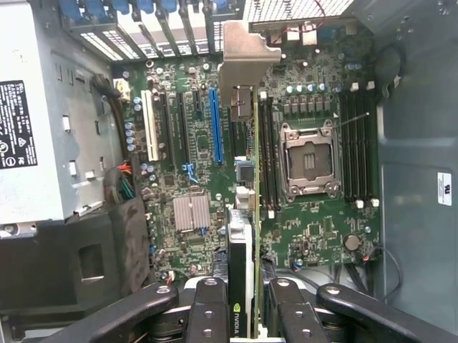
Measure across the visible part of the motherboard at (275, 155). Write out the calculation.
Real size ≈ 30.9 cm
Edges: (141, 181), (376, 137)
Size in the image = √((376 - 141)² + (181 - 137)²) = 239 px
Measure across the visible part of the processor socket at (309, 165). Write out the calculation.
Real size ≈ 8.3 cm
Edges: (307, 128), (311, 193)
Size in the image = √((311 - 307)² + (193 - 128)²) = 65 px
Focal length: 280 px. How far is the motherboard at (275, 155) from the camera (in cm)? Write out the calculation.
Depth = focal length · real size / size in the image = 280 · 30.9 / 239 = 36.2 cm
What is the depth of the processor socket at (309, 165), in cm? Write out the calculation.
Depth = focal length · real size / size in the image = 280 · 8.3 / 65 = 35.8 cm
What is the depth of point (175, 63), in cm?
35.0
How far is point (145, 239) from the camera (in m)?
0.34
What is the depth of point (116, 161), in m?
0.34
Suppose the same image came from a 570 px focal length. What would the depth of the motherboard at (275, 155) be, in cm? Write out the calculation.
Depth = focal length · real size / size in the image = 570 · 30.9 / 239 = 73.7 cm
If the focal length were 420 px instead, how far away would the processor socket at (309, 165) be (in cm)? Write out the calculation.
Depth = focal length · real size / size in the image = 420 · 8.3 / 65 = 53.6 cm
